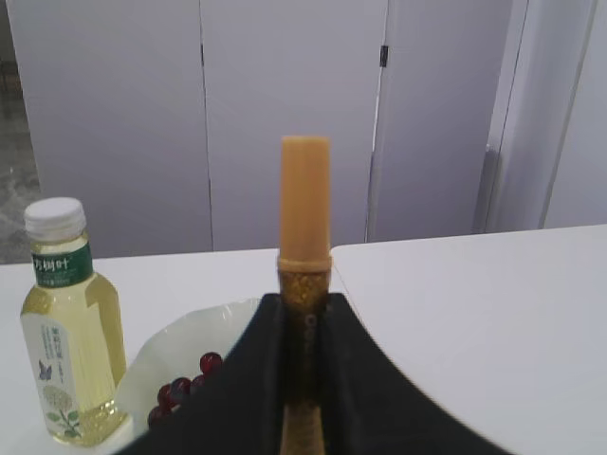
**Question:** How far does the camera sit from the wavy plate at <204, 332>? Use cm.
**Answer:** 48.5 centimeters

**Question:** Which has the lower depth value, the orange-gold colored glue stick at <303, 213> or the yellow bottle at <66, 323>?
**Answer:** the orange-gold colored glue stick

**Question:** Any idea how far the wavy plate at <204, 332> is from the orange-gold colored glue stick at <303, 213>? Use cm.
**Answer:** 41.4 centimeters

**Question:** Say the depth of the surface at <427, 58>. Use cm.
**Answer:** 112.7 centimeters

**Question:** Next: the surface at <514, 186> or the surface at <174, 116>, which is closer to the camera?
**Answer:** the surface at <174, 116>

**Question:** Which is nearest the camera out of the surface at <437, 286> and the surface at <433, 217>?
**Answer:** the surface at <437, 286>

